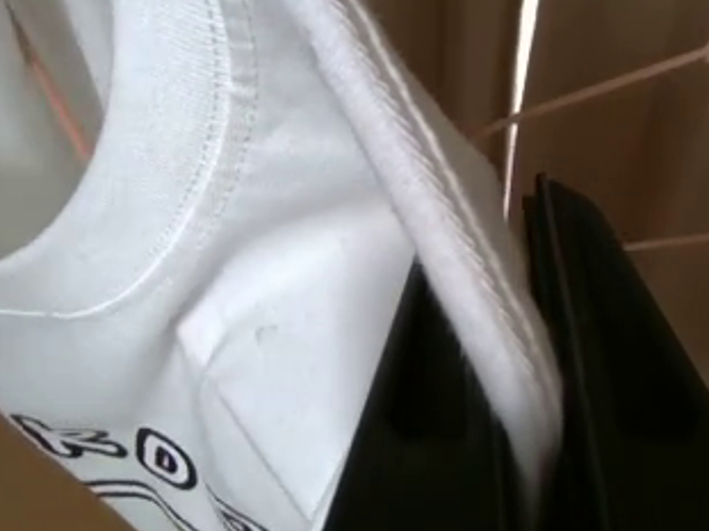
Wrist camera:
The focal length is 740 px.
The photo places point (17, 509) at a depth of 1267 mm.
The camera is separated from point (3, 520) by 1258 mm.
Point (318, 267) lies at roughly 155 mm from the camera.
The range from the camera to point (42, 482) is 1294 mm.
The range from the camera to point (174, 327) is 180 mm.
The depth of point (160, 101) is 150 mm.
Straight-line distance, point (318, 267) to point (174, 327): 44 mm.
Point (320, 317) sits 157 mm from the camera.
